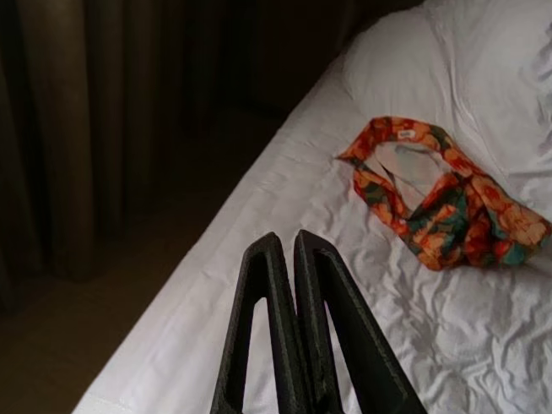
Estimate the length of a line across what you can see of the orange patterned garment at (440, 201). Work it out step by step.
True span ≈ 21.3 cm
Opposite edges: (405, 242), (474, 163)
Span in the image = sqrt((474 - 405)^2 + (242 - 163)^2) = 105 px
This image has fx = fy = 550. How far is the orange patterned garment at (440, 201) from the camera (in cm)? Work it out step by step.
Distance = focal length * true span / span in the image = 550 * 21.3 / 105 = 111.6 cm
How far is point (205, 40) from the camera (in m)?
1.75
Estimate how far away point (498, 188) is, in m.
1.08
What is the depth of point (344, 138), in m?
1.31
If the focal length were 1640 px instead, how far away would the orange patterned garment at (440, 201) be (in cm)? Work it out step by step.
Distance = focal length * true span / span in the image = 1640 * 21.3 / 105 = 332.7 cm
